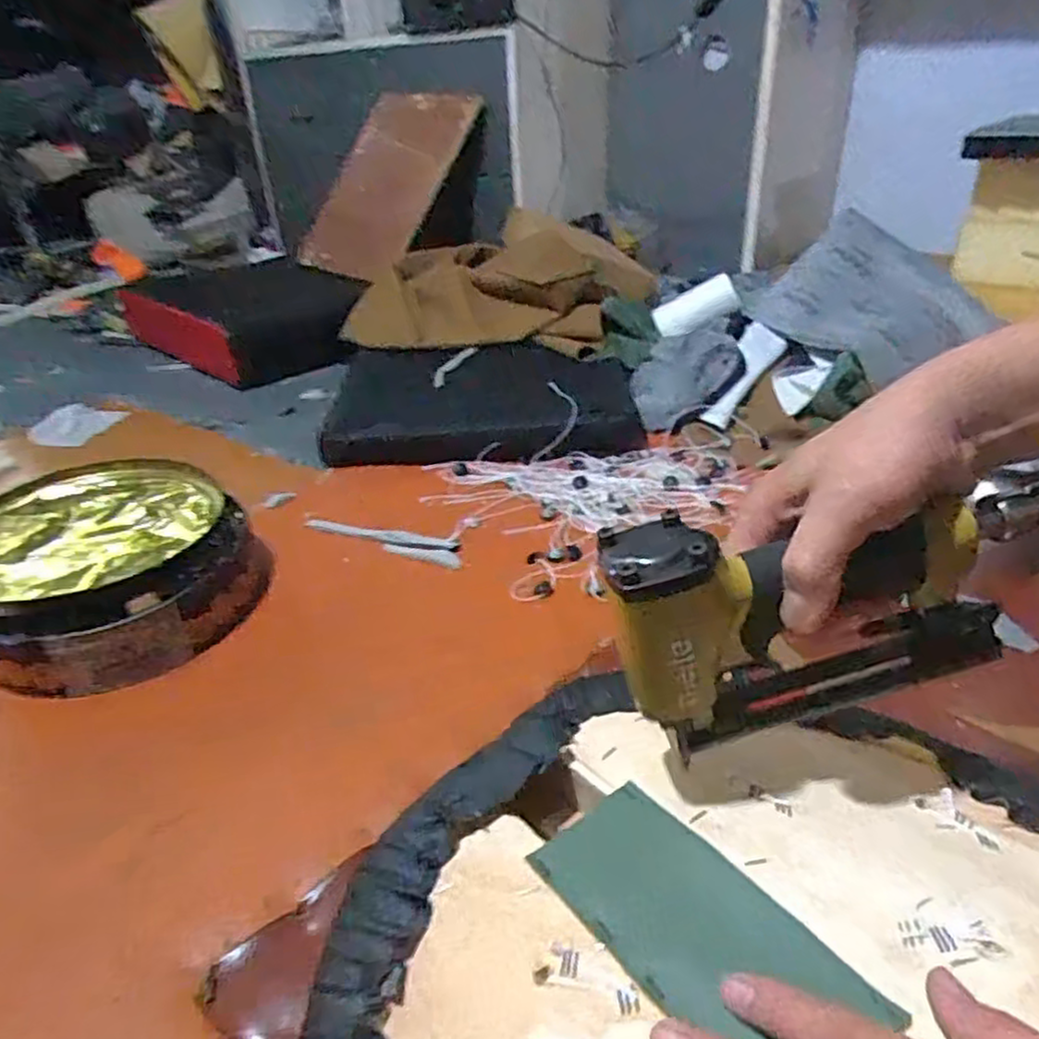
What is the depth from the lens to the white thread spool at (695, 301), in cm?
116.2
